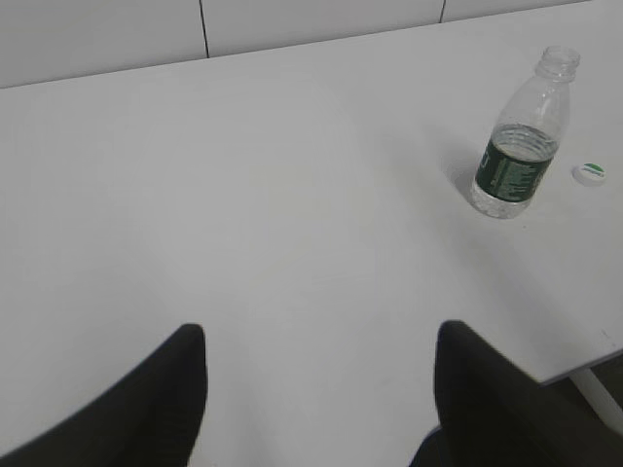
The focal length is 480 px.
Lining up with the bottle — what's the left/right and up/down move for the gripper (centimetres)?
Answer: Right: 18.9 centimetres, up: 0.2 centimetres.
How far forward is the bottle, measured from the fingertips along where the gripper points (centimetres)?
Answer: 32.7 centimetres.
